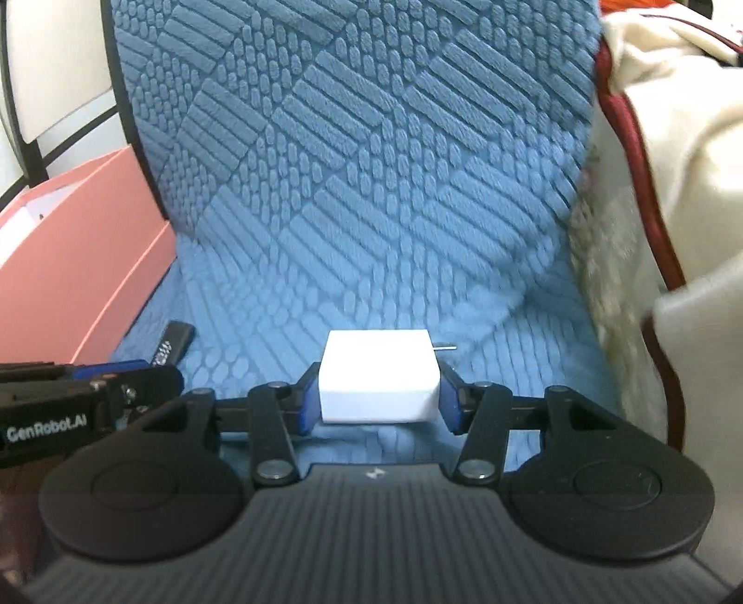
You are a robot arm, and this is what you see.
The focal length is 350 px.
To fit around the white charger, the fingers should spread 5 centimetres.
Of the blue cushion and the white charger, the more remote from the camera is the blue cushion.
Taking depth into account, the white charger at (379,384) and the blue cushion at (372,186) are 15 centimetres apart.
